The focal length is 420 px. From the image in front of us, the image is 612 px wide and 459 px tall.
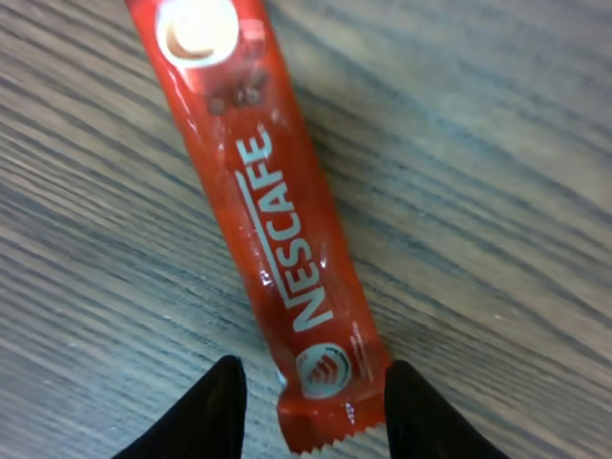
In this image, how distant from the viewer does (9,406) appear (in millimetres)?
119

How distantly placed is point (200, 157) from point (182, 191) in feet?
0.06

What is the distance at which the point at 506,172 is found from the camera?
0.10 m

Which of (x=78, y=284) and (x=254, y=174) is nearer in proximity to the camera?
(x=254, y=174)

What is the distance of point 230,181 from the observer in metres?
0.09

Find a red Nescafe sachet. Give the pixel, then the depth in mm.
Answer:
[272, 217], 93 mm

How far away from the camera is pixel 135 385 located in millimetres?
117

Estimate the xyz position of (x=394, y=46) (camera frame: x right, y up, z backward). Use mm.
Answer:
(22, 45, -101)

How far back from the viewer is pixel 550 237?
0.10 meters

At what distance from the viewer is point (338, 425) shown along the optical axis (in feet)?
0.33

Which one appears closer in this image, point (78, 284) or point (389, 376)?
point (389, 376)

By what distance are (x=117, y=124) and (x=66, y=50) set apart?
2.2cm

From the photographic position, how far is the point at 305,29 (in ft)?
0.33

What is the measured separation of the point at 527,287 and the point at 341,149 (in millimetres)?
61

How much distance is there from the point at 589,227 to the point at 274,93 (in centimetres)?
8.7

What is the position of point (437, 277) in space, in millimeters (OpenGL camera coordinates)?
(35, -13, -108)

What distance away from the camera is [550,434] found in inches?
4.45
